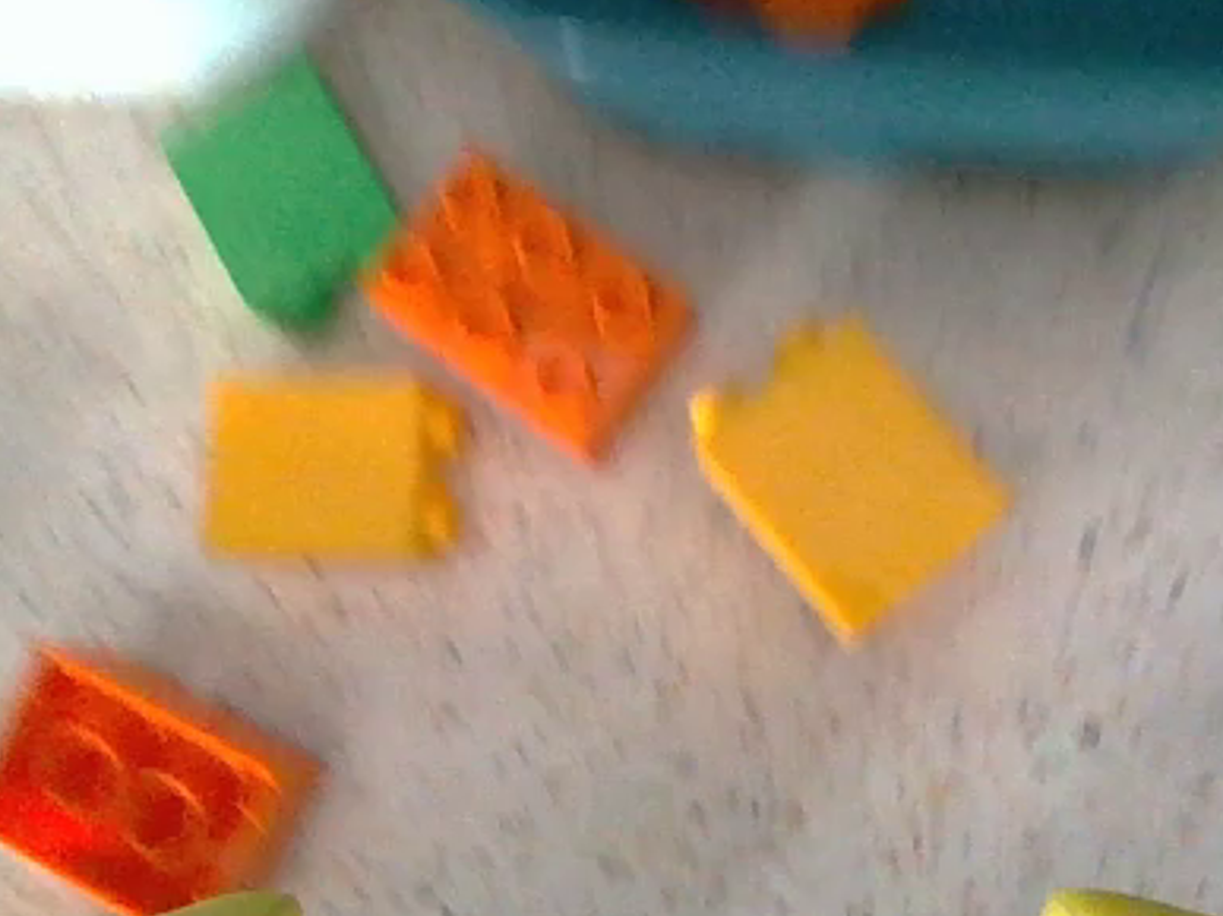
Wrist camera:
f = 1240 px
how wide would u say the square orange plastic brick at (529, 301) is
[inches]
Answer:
about 1.2in
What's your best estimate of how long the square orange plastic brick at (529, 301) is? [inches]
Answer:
about 1.9in
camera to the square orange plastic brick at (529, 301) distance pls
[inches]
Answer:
about 8.1in
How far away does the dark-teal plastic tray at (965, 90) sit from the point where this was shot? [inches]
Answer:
about 6.1in
